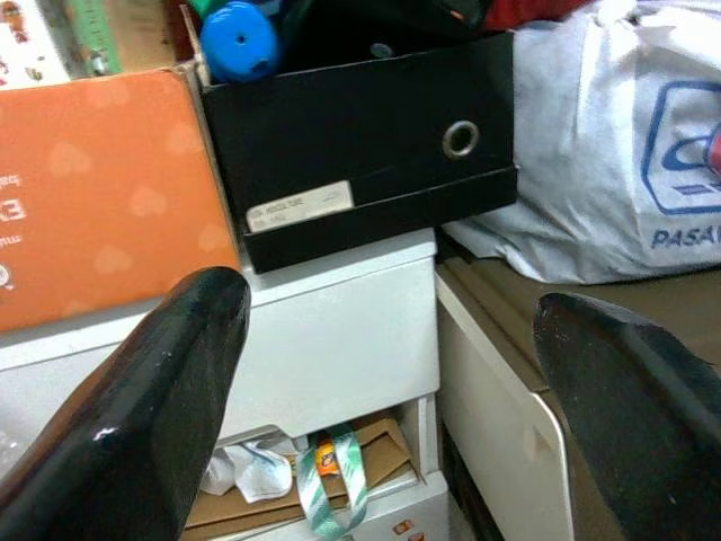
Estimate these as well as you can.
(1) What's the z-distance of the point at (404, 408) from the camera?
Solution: roughly 20.2 inches
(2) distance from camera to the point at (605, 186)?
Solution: roughly 13.3 inches
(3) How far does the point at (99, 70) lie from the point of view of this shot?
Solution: roughly 10.6 inches
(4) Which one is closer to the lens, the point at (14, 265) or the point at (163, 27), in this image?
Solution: the point at (14, 265)
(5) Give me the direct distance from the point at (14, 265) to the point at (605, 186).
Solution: roughly 16.1 inches
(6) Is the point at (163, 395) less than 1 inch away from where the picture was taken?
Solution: nope
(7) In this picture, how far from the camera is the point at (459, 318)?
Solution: roughly 14.2 inches
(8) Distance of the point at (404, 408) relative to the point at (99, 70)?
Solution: roughly 16.5 inches
